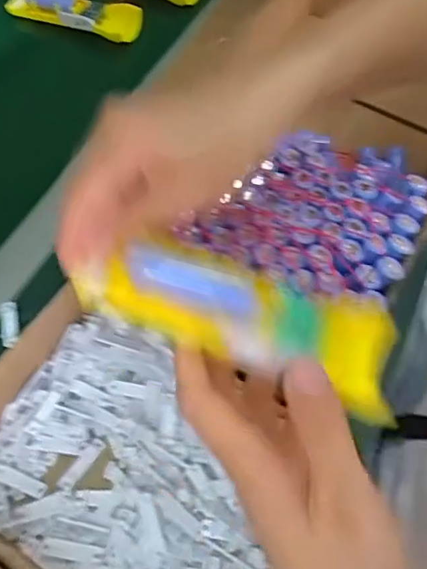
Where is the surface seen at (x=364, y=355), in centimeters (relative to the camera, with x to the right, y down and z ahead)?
(7.9, 3.5, 29.1)

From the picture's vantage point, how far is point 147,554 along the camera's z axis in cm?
36.5

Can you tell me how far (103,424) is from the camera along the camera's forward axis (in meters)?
0.405

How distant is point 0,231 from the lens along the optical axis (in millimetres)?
797

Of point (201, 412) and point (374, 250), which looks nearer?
point (201, 412)

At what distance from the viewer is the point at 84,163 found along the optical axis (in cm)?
25.5

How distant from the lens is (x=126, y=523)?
0.375 meters

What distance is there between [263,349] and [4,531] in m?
0.226

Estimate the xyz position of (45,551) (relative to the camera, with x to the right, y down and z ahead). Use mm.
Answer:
(-104, 161, 367)

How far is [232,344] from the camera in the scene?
269 millimetres

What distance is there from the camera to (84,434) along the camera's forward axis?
0.403 m

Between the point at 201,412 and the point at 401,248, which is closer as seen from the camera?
the point at 201,412

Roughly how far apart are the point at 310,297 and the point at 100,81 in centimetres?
47.8

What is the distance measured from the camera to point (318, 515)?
0.745 feet

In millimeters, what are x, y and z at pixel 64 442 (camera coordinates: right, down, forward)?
(-105, 107, 400)

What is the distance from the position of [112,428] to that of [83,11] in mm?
443

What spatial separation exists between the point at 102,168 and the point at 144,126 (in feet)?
0.095

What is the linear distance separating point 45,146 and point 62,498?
0.524 metres

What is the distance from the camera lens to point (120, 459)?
400 millimetres

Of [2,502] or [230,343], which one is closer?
[230,343]

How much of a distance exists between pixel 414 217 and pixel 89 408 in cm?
28.1
